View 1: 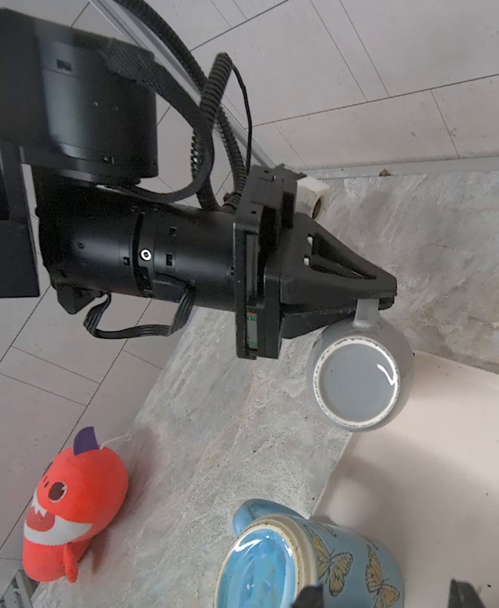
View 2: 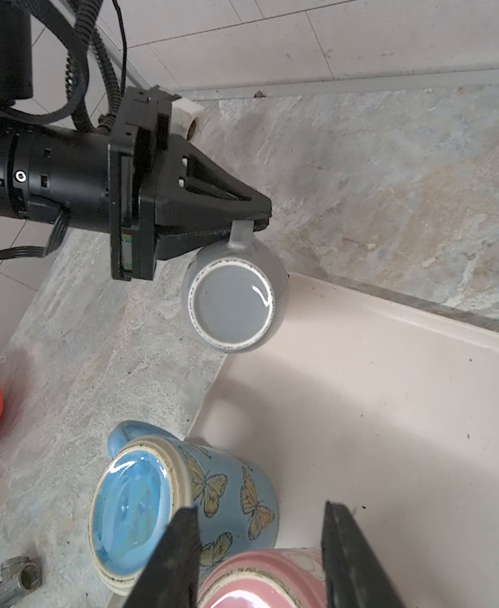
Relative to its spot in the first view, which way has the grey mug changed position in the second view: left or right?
Left

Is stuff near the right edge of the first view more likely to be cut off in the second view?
No

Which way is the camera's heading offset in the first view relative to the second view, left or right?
Left

